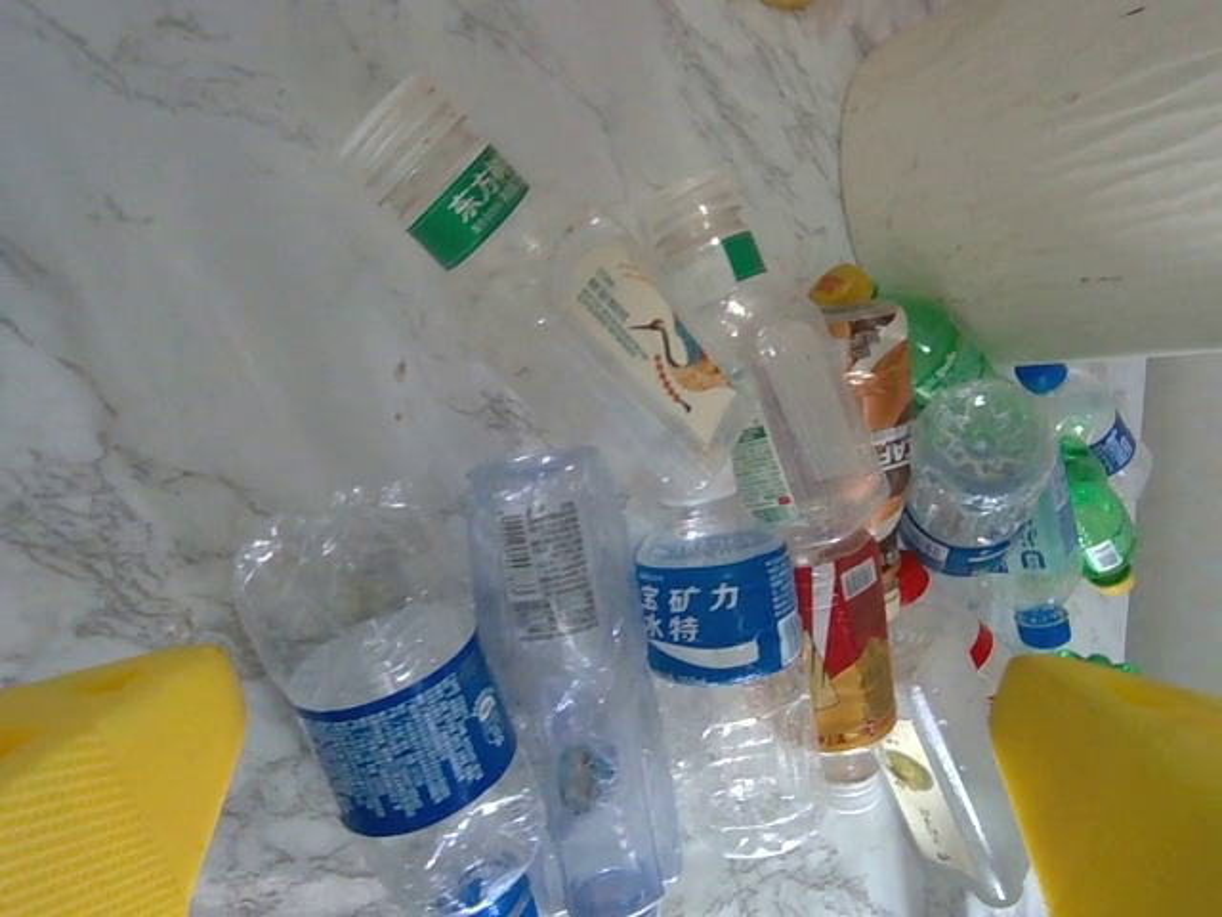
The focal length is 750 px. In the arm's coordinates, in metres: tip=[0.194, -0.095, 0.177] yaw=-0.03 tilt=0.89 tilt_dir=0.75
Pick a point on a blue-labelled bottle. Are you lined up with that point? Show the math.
Blue-labelled bottle: pixel (426, 692)
Going straight down, the gripper lands at: (250, 577)
Error right in the picture ~ 0.030 m
Error up in the picture ~ -0.027 m
Picture right, in the arm's axes = (cos(yaw), sin(yaw)) = (cos(-0.03), sin(-0.03)) = (1.000, -0.030)
Picture up, in the arm's axes = (-sin(yaw), cos(yaw)) = (0.030, 1.000)
Move = error right * picture right + error up * picture up = 0.030 * (1.000, -0.030) + (-0.027) * (0.030, 1.000) = (0.029, -0.028) m
Target = tip + move = (0.194, -0.095) + (0.029, -0.028) = (0.223, -0.123) m
Length of the move = sqrt(0.029**2 + (-0.028)**2) = 0.040 m
Lined up (within 0.02 m)? 0.040 >= 0.02, so no
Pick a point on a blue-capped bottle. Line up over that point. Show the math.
Blue-capped bottle: pixel (715, 574)
Going straight down, the gripper lands at: (250, 577)
Error right in the picture ~ 0.145 m
Error up in the picture ~ -0.003 m
Picture right, in the arm's axes = (cos(yaw), sin(yaw)) = (cos(-0.03), sin(-0.03)) = (1.000, -0.030)
Picture up, in the arm's axes = (-sin(yaw), cos(yaw)) = (0.030, 1.000)
Move = error right * picture right + error up * picture up = 0.145 * (1.000, -0.030) + (-0.003) * (0.030, 1.000) = (0.145, -0.007) m
Target = tip + move = (0.194, -0.095) + (0.145, -0.007) = (0.339, -0.102) m
Length of the move = sqrt(0.145**2 + (-0.007)**2) = 0.145 m
Lined up to begin with (within 0.02 m)? 0.145 >= 0.02, so no
